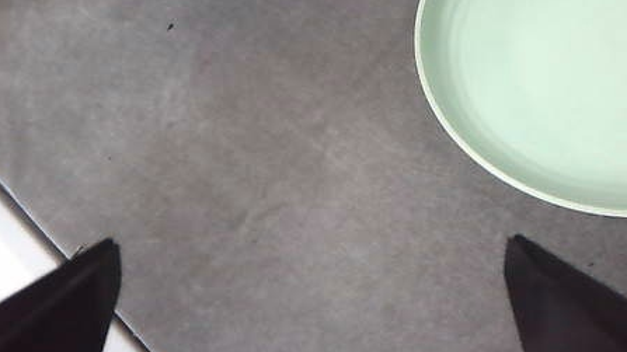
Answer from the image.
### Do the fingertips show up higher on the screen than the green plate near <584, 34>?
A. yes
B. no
B.

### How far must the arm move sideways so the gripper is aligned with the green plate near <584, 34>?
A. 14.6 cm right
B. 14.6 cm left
A.

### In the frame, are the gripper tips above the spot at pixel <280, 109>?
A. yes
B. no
B.

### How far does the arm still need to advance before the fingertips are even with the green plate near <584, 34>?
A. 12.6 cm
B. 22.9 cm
B.

